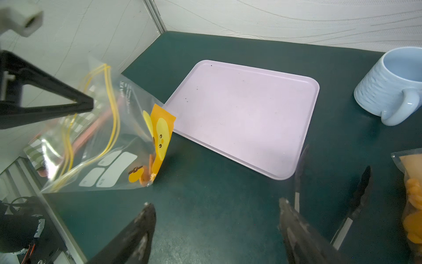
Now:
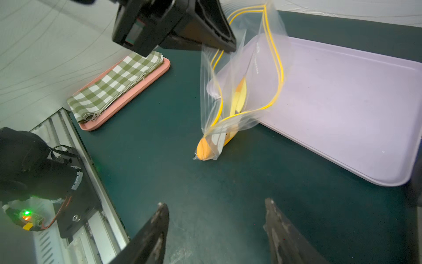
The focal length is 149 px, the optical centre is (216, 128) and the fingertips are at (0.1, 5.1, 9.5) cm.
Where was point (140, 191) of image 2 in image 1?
[102, 225]
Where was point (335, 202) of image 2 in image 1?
[250, 199]
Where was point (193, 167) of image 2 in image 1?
[145, 194]
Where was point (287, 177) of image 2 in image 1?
[219, 186]
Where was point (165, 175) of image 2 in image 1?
[122, 205]
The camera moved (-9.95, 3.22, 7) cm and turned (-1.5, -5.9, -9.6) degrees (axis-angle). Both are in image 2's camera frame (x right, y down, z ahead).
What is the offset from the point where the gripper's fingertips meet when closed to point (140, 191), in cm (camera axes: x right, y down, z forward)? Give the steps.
Same point in image 1: (102, 225)
Lens distortion: small
Corrected for the turn = (102, 225) rotated by (1.5, 5.9, 9.6) degrees = (113, 196)
Parallax in x = 113 − 140 = -27 px
Pixels from centre = 113 − 216 = -103 px
Depth = (focal length × move right − pixels from centre × move ahead) ÷ parallax = (149 × (-9.95) − (-103) × 7) ÷ (-27) = (-1482.55 − (-721)) ÷ (-27) = -761.55 ÷ (-27) = 28.2 cm
Right of the camera ≈ -14.5 cm
Down from the camera ≈ 11.2 cm
Offset = (right, down, depth) − fingertips = (-14.5, 11.2, 28.2) − (0.1, 5.1, 9.5) = (-14.6, 6.1, 18.7) cm
Between the fingers? no
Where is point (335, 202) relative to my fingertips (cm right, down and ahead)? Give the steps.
Same point in image 1: (250, 199)
Lens distortion: small
Corrected for the turn = (250, 199) rotated by (1.5, 5.9, 9.6) degrees = (254, 202)
Parallax in x = 254 − 335 = -81 px
Pixels from centre = 254 − 216 = 38 px
Depth = (focal length × move right − pixels from centre × move ahead) ÷ parallax = (149 × (-9.95) − 38 × 7) ÷ (-81) = (-1482.55 − 266) ÷ (-81) = -1748.55 ÷ (-81) = 21.6 cm
Right of the camera ≈ 17.4 cm
Down from the camera ≈ 10.1 cm
Offset = (right, down, depth) − fingertips = (17.4, 10.1, 21.6) − (0.1, 5.1, 9.5) = (17.3, 5.0, 12.1) cm
Between the fingers? no
